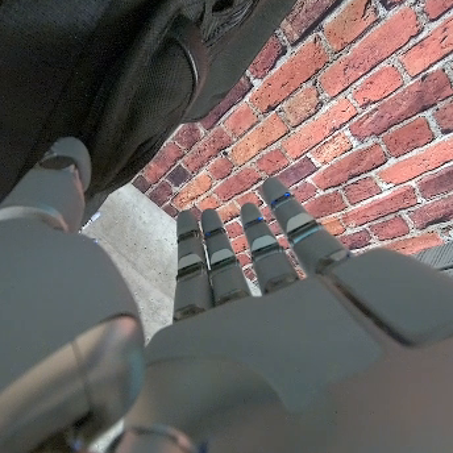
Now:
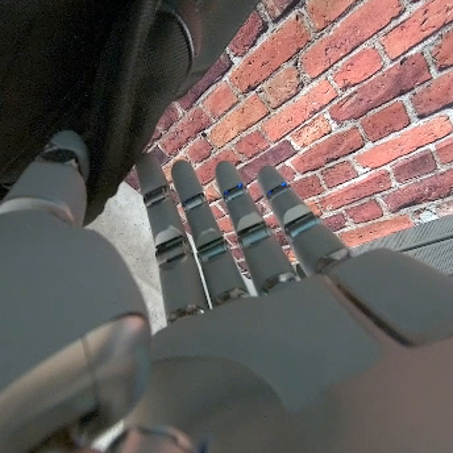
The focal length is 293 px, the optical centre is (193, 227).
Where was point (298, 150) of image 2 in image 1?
[319, 167]
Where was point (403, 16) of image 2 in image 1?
[422, 35]
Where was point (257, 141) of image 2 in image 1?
[277, 159]
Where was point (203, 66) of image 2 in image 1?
[224, 88]
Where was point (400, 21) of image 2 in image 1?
[419, 40]
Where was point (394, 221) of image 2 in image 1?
[422, 239]
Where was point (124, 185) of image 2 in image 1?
[147, 201]
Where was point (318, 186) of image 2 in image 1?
[340, 202]
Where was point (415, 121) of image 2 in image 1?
[439, 137]
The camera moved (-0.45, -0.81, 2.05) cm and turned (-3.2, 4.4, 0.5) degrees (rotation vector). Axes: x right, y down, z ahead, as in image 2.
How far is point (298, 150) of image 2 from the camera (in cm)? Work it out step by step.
In image 1: (319, 167)
Lens distortion: small, but non-square pixels can throw off triangulation
Depth by eye ≈ 77.3 cm
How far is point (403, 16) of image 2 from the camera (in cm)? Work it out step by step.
In image 1: (422, 35)
Lens distortion: small, but non-square pixels can throw off triangulation
Depth by eye ≈ 52.4 cm
